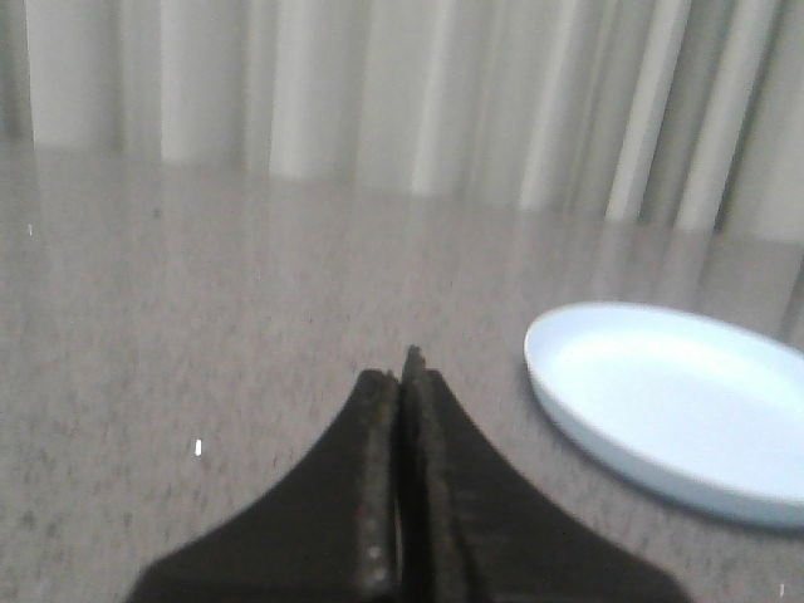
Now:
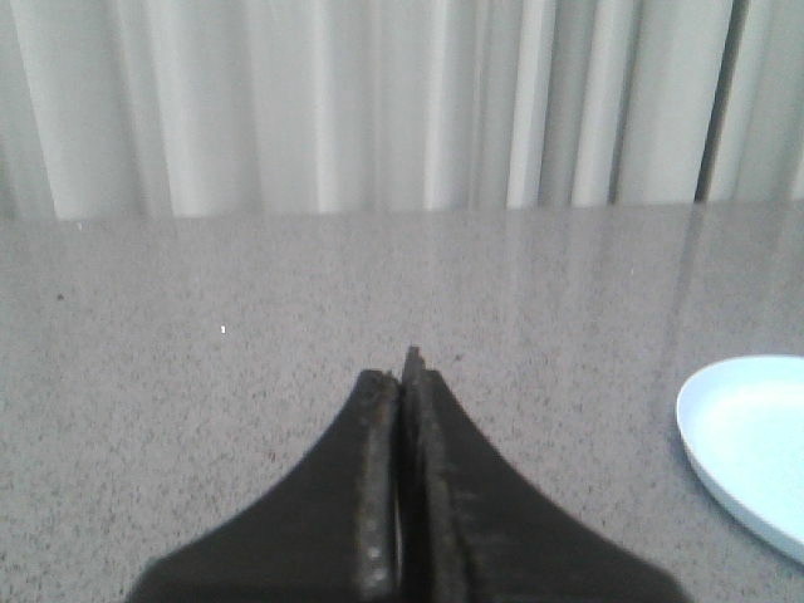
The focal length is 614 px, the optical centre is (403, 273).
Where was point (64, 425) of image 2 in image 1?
[150, 300]
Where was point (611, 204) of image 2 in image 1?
[717, 230]
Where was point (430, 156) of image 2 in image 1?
[534, 150]
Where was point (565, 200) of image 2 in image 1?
[669, 218]
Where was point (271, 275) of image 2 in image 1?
[362, 228]
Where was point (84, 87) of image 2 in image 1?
[214, 34]
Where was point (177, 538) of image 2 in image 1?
[252, 402]
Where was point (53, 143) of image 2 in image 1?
[175, 84]
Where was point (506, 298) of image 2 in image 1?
[606, 281]
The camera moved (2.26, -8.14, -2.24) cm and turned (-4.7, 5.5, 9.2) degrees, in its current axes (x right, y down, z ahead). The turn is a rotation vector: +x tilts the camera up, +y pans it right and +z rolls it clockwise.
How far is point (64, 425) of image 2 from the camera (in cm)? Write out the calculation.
In image 1: (150, 300)
Lens distortion: small
With the camera's turn undone = (150, 300) rotated by (4.7, -5.5, -9.2) degrees = (83, 297)
Shift in y = 297 - 425 = -128 px
Pixels from centre = 297 - 273 = 24 px
Depth = (focal length × move down - pixels from centre × move ahead) / shift = (614 × (-8.14) - 24 × (-2.24)) / (-128) = (-4997.96 - (-53.76)) / (-128) = -4944.2 / (-128) = 38.6 cm
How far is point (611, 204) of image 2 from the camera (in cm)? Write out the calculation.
In image 1: (717, 230)
Lens distortion: small
With the camera's turn undone = (717, 230) rotated by (4.7, -5.5, -9.2) degrees = (635, 138)
Shift in y = 138 - 204 = -66 px
Pixels from centre = 138 - 273 = -135 px
Depth = (focal length × move down - pixels from centre × move ahead) / shift = (614 × (-8.14) - (-135) × (-2.24)) / (-66) = (-4997.96 - 302.4) / (-66) = -5300.36 / (-66) = 80.3 cm
